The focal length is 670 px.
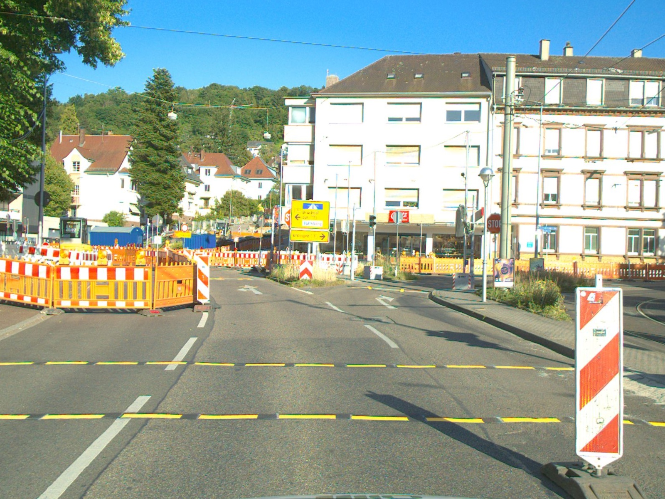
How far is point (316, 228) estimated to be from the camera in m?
29.1

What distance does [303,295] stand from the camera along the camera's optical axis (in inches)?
846

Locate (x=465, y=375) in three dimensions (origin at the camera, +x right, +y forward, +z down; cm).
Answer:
(165, 833, 149)

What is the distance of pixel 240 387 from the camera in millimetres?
7571

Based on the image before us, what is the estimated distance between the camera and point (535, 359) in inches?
379

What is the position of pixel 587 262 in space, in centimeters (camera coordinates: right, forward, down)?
(1587, 4170, 76)

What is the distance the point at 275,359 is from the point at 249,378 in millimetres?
1358

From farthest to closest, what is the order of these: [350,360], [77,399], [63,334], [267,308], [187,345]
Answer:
[267,308] → [63,334] → [187,345] → [350,360] → [77,399]

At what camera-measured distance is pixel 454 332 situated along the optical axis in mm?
12593

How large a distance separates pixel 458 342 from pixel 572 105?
4065 cm

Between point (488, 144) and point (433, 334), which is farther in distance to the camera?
point (488, 144)

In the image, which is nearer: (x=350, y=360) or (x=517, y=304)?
(x=350, y=360)

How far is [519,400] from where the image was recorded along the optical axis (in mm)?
6944

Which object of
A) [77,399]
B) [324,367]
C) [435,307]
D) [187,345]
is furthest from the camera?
[435,307]

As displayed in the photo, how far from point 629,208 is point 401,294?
101 ft

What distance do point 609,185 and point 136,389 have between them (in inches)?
1823

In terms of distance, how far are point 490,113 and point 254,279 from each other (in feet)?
81.2

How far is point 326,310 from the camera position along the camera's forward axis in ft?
55.2

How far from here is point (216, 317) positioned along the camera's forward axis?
14705 mm

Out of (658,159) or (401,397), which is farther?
(658,159)

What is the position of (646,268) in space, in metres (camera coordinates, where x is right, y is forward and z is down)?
(19.39, 41.44, 1.08)

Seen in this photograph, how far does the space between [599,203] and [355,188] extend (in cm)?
1744

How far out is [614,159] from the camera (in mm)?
47617
